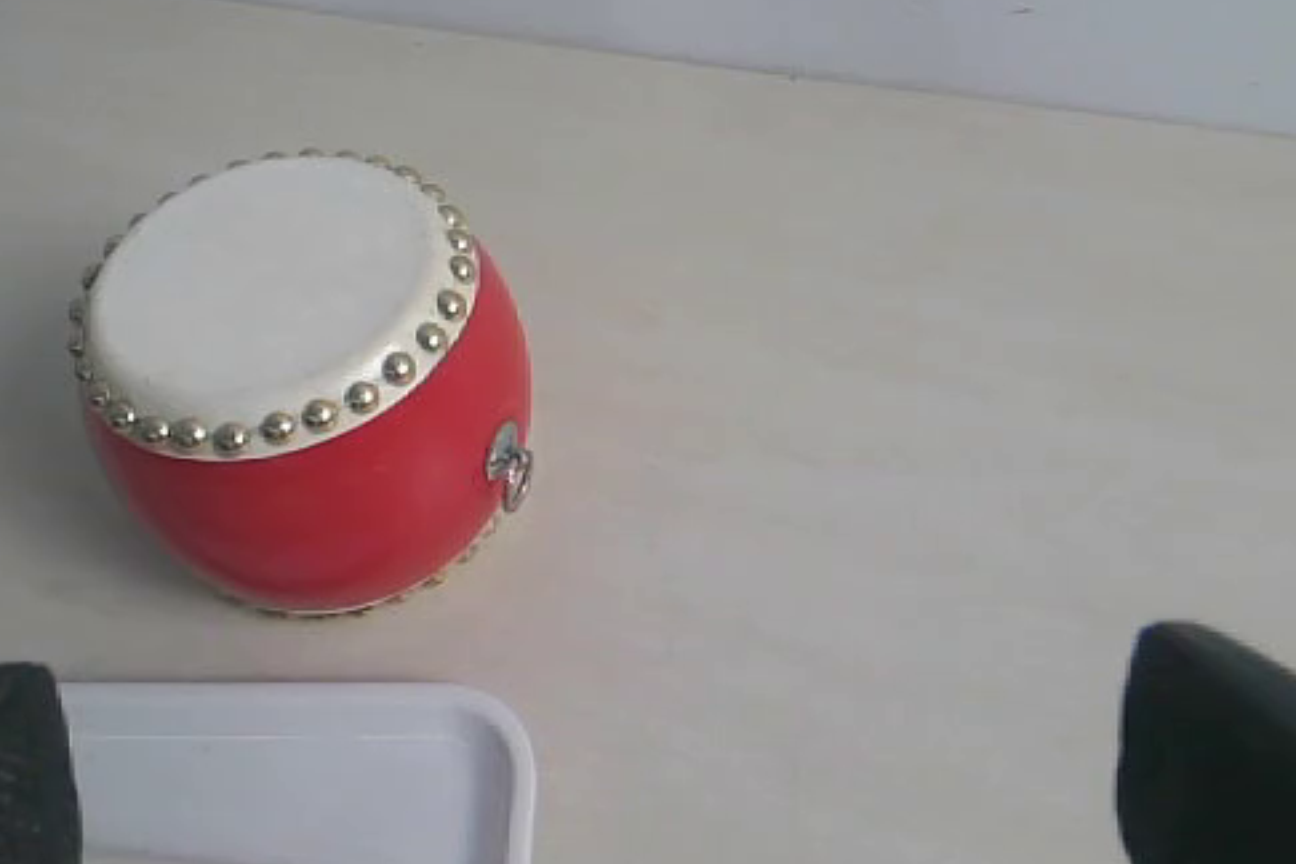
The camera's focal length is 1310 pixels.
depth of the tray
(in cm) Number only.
39.4
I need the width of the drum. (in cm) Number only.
13.1
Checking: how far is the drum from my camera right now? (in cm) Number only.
36.7
